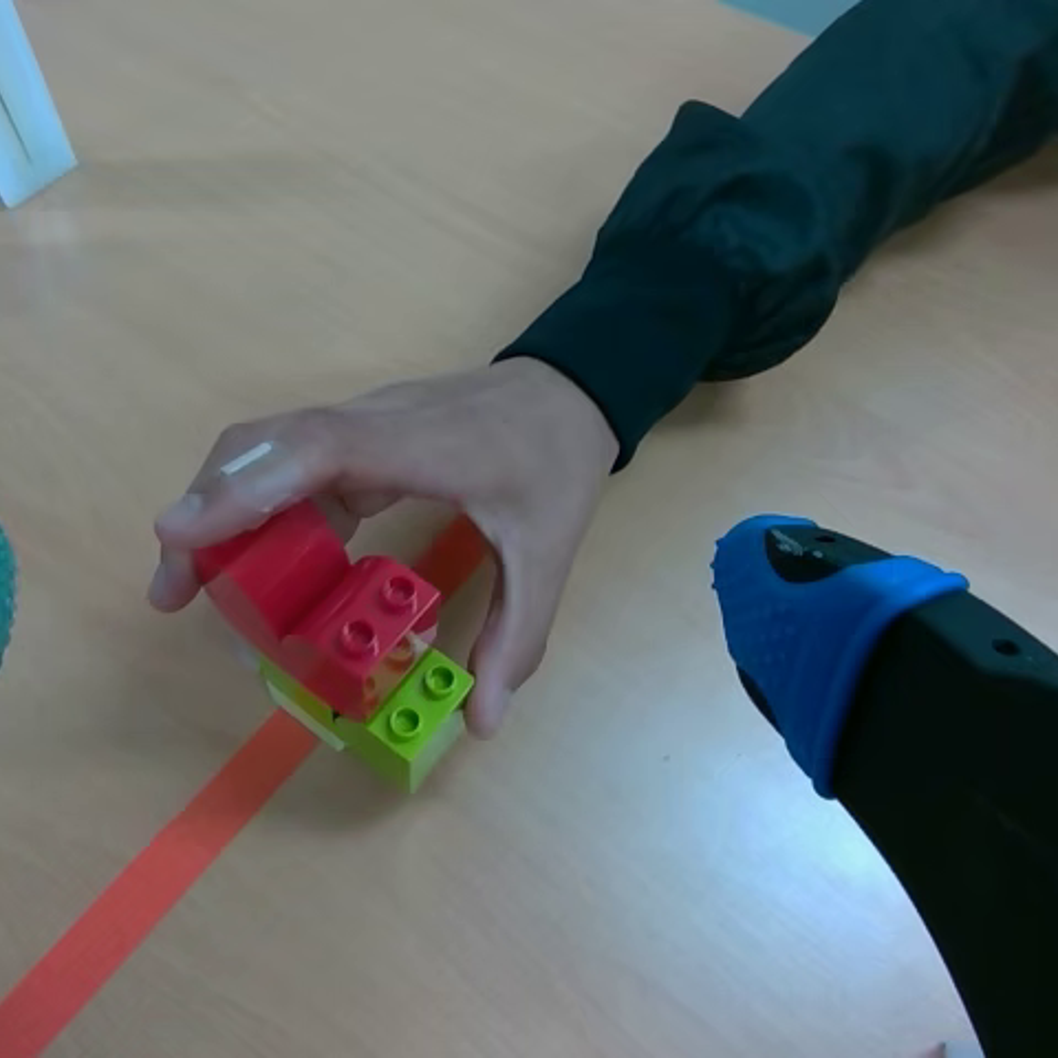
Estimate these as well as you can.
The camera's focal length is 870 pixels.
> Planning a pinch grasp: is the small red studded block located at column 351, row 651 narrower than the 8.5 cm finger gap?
yes
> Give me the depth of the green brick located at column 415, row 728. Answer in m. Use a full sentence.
The depth of the green brick located at column 415, row 728 is 0.247 m.
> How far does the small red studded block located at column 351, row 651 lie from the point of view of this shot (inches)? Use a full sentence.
Seen from the camera, the small red studded block located at column 351, row 651 lies at a depth of 8.8 in.
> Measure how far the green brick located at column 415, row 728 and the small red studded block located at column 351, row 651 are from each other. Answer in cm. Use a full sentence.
As the crow flies, the green brick located at column 415, row 728 to the small red studded block located at column 351, row 651 is 3.8 cm.
